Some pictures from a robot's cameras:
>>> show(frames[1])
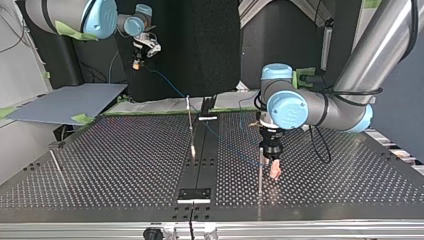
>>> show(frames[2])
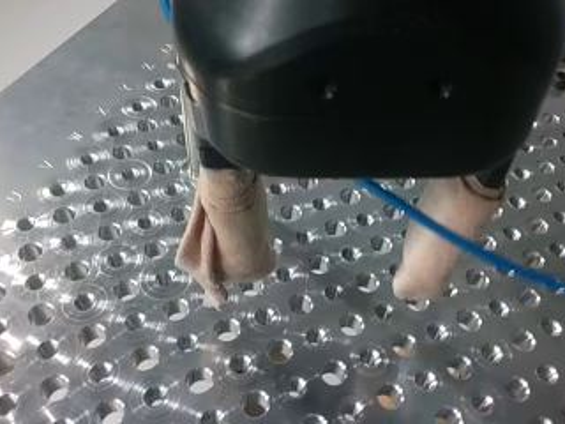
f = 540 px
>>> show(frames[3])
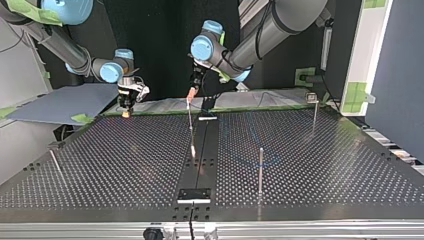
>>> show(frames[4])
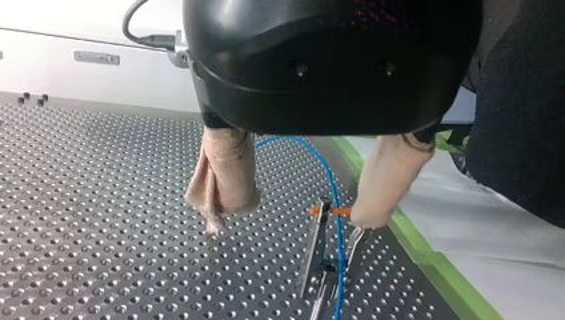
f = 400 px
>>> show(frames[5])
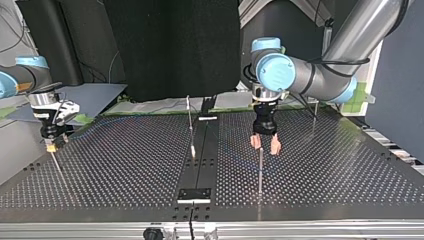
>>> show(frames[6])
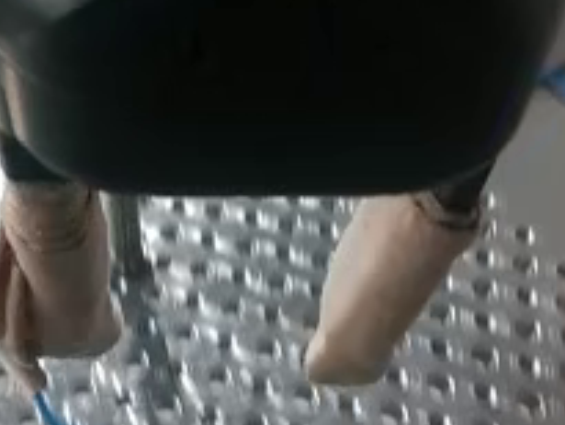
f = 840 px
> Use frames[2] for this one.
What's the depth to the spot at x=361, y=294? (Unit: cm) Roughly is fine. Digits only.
20
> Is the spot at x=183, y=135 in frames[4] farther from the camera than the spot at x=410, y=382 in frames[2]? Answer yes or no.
Yes
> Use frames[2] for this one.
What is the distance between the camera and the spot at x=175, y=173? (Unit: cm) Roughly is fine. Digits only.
24
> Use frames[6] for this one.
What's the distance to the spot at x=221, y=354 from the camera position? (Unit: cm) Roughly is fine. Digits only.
28
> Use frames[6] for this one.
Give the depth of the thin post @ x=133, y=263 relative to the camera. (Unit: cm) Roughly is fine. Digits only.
29
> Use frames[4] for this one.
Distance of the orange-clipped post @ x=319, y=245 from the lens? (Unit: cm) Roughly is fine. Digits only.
21
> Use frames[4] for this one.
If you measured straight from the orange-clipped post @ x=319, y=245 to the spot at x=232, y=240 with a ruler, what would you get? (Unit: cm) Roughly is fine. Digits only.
25
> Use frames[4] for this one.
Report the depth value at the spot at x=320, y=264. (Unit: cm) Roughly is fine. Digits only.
22
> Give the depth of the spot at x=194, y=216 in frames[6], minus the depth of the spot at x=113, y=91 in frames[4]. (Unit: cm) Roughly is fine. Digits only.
-69
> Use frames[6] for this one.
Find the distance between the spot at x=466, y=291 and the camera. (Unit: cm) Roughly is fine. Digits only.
31
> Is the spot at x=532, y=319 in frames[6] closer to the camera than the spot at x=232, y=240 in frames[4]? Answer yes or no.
Yes
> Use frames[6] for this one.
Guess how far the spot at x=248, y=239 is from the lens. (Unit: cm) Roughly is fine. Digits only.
31
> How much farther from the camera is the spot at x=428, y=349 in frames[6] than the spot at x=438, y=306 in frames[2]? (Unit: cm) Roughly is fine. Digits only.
9
